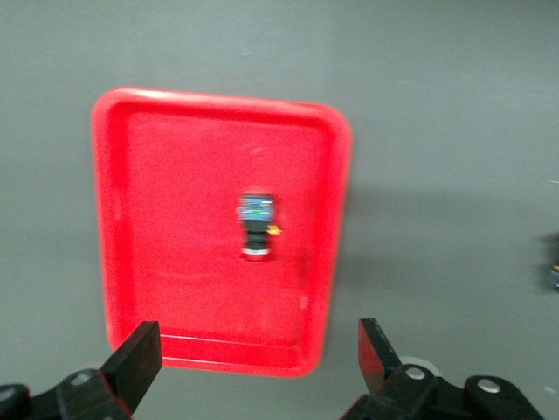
Measured along the approach axis, the fingertips are short of the red tray seen at <179, 155> by 9 in.
Laterally, the red tray seen at <179, 155> lies away from the gripper tips by 4 in left.
Going by the hand-eye camera, the hand must shift toward the red tray seen at <179, 155> up.
